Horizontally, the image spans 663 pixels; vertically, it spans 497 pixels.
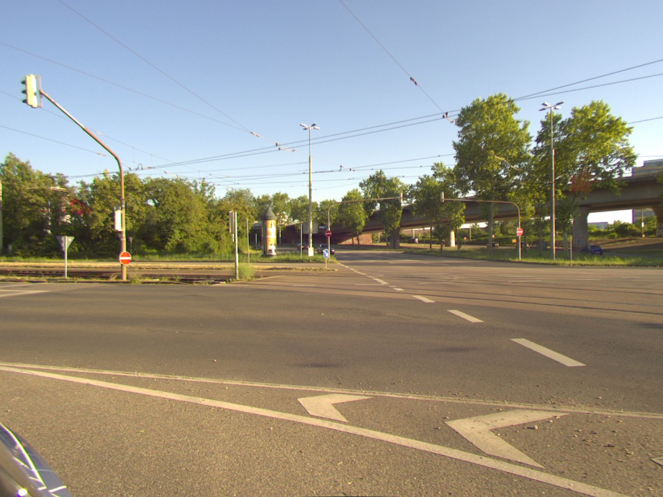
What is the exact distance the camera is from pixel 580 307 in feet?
31.5

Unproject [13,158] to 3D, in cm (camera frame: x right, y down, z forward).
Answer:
(-4633, -1283, 6286)

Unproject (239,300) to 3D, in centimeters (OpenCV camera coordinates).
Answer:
(-262, 144, 1202)

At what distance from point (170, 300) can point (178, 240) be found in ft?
179

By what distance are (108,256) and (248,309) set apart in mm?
52406

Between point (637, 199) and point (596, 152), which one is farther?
point (637, 199)

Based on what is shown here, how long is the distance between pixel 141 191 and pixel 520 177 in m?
51.7

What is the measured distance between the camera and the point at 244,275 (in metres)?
21.0

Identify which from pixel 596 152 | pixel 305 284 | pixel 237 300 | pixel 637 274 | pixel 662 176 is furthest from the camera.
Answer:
pixel 662 176

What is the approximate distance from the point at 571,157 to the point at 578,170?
19.5ft

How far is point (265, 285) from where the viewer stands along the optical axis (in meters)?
16.9

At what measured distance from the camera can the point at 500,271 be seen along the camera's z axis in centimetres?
2597

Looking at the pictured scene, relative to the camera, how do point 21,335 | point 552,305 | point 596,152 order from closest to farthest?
point 21,335 < point 552,305 < point 596,152

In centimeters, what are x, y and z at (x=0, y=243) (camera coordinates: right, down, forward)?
(-4761, -71, 6214)

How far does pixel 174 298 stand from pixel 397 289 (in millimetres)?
7409

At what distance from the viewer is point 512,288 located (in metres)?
14.6

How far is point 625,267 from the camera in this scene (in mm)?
30172

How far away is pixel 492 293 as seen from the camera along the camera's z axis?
42.3 feet

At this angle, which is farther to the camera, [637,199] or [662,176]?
[637,199]

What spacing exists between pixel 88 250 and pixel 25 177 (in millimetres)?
18911

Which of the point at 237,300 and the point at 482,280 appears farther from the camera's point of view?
the point at 482,280

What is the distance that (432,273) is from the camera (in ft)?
80.9

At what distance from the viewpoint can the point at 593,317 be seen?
801cm
